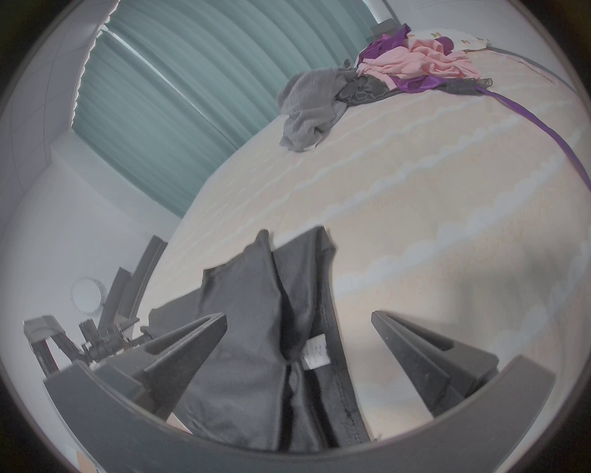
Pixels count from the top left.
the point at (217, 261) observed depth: 0.26 m
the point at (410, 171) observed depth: 0.13 m
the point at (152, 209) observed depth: 1.91 m
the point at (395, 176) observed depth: 0.13 m
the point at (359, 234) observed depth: 0.13 m
